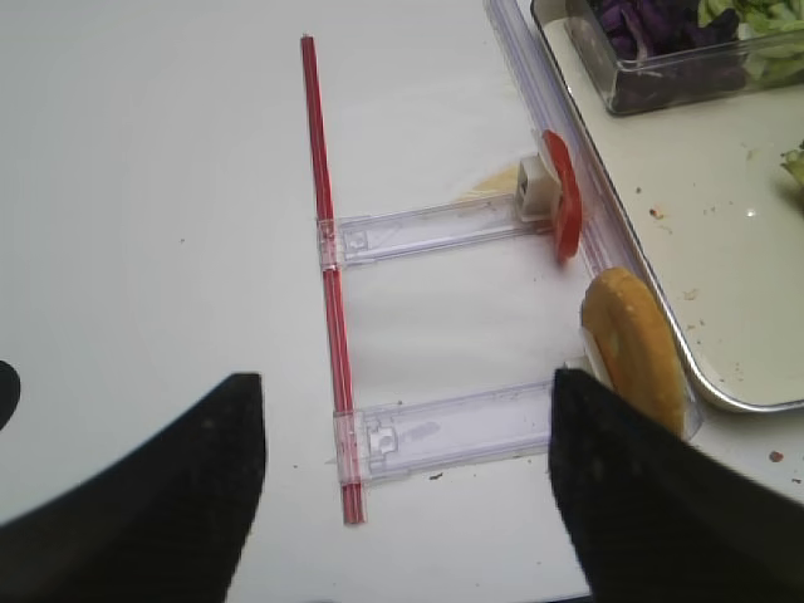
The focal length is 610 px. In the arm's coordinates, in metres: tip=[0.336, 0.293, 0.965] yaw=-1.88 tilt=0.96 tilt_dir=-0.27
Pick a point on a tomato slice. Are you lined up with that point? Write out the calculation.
Tomato slice: at (568, 219)
Going straight down, the gripper lands at: (428, 571)
Error right in the image ≈ 0.084 m
Error up in the image ≈ 0.170 m
Image right, in the arm's axes = (cos(yaw), sin(yaw)) = (cos(-1.88), sin(-1.88)) = (-0.304, -0.953)
Image up, in the arm's axes = (-sin(yaw), cos(yaw)) = (0.953, -0.304)
Move = error right * image right + error up * image up = 0.084 * (-0.304, -0.953) + 0.170 * (0.953, -0.304) = (0.136, -0.132) m
Target = tip + move = (0.336, 0.293) + (0.136, -0.132) = (0.472, 0.161) m
Length of the move = sqrt(0.136^2 + (-0.132)^2) = 0.190 m
Lined up (within 0.02 m)? 0.190 >= 0.02, so no
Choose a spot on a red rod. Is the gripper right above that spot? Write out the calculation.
Red rod: at (336, 325)
Going straight down, the gripper lands at: (428, 571)
Error right in the image ≈ -0.050 m
Error up in the image ≈ 0.131 m
Image right, in the arm's axes = (cos(yaw), sin(yaw)) = (cos(-1.88), sin(-1.88)) = (-0.304, -0.953)
Image up, in the arm's axes = (-sin(yaw), cos(yaw)) = (0.953, -0.304)
Move = error right * image right + error up * image up = -0.050 * (-0.304, -0.953) + 0.131 * (0.953, -0.304) = (0.140, 0.008) m
Target = tip + move = (0.336, 0.293) + (0.140, 0.008) = (0.476, 0.301) m
Length of the move = sqrt(0.140^2 + 0.008^2) = 0.140 m
Lined up (within 0.02 m)? 0.140 >= 0.02, so no
